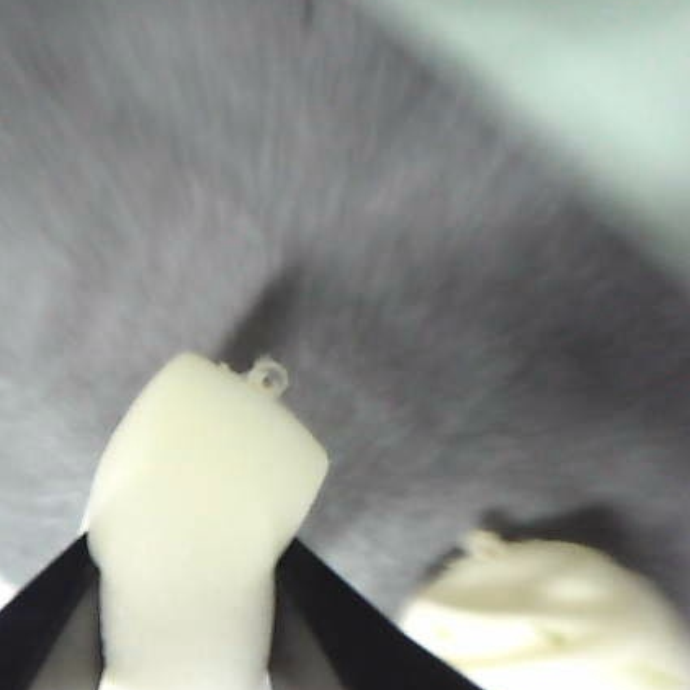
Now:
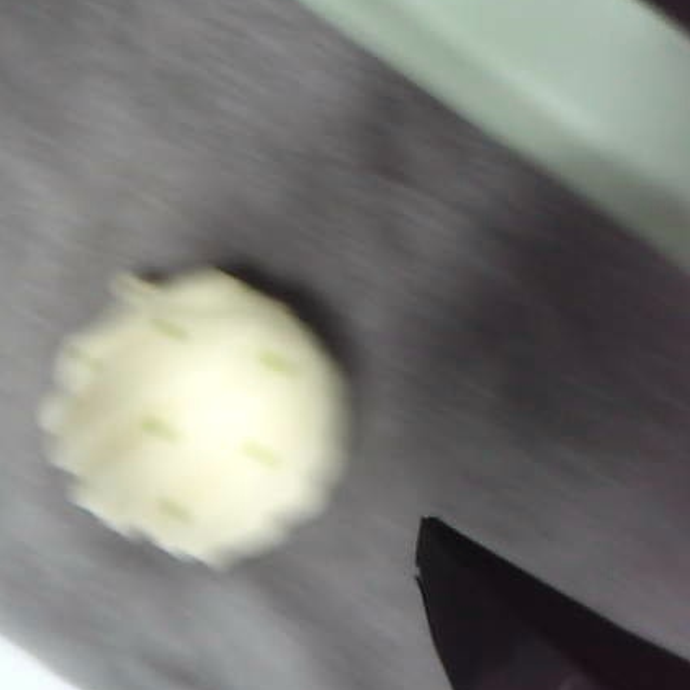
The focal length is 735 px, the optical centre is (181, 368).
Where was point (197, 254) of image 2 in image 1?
[521, 500]
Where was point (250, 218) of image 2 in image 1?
[588, 472]
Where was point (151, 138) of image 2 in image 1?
[488, 385]
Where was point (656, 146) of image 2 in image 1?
out of view
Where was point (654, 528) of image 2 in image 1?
out of view
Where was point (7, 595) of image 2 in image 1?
out of view
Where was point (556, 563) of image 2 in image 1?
out of view
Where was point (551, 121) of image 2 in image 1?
out of view
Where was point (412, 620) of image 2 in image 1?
out of view
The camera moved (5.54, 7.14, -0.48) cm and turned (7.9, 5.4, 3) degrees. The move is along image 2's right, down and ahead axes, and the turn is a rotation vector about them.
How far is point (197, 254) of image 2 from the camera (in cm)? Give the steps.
Same point in image 1: (521, 500)
Lens distortion: small
Corrected for the turn = (521, 500) rotated by (-7.9, -5.4, -3) degrees = (459, 584)
Disparity in y = 584 - 254 = 330 px
Pixels from centre = 584 - 368 = 216 px
Depth = (focal length * move down - pixels from centre * move ahead) / disparity = (735 * 7.14 - 216 * (-0.48)) / 330 = (5247.9 - (-103.68)) / 330 = 5351.58 / 330 = 16.2 cm
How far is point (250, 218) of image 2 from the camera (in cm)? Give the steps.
Same point in image 1: (588, 472)
Lens distortion: small
Corrected for the turn = (588, 472) rotated by (-7.9, -5.4, -3) degrees = (518, 551)
Disparity in y = 551 - 218 = 333 px
Pixels from centre = 551 - 368 = 183 px
Depth = (focal length * move down - pixels from centre * move ahead) / disparity = (735 * 7.14 - 183 * (-0.48)) / 333 = (5247.9 - (-87.84)) / 333 = 5335.74 / 333 = 16.0 cm
